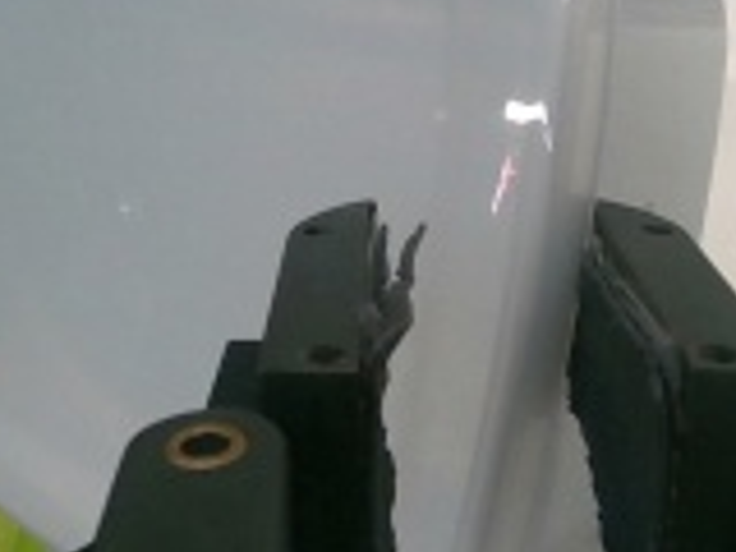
- For this image, determine the depth of the spot at (393, 250). A rough figure will do.
- 5 in
- What depth does the camera see the spot at (57, 80) at? A rough figure will do.
- 7 in
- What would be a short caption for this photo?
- Gripper at a translucent container
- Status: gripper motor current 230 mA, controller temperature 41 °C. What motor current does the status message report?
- The reported gripper motor current is 230 mA.
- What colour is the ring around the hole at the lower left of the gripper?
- The ring is a brownish gold colour.
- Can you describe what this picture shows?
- A close-up shows two dark gripper fingers, one with a torn strip on its inner side, on either side of the edge of a translucent, pale grey plastic object.
- Say which is more distant from the camera: the white container at pixel (227, 71) or the spot at (503, 112).
- the white container at pixel (227, 71)
